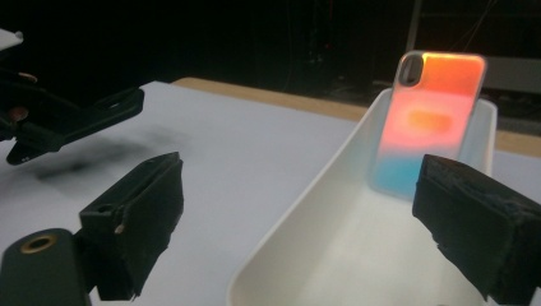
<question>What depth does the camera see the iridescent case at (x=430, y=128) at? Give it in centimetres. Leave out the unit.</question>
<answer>27.2</answer>
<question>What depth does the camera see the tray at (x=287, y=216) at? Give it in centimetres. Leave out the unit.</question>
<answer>15.6</answer>
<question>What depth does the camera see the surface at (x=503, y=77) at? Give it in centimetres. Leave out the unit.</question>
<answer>138.4</answer>
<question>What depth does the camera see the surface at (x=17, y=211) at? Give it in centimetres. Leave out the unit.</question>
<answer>32.1</answer>
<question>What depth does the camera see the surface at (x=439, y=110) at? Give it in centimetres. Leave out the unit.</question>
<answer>26.8</answer>
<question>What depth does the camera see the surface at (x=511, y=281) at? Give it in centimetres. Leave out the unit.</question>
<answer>6.3</answer>
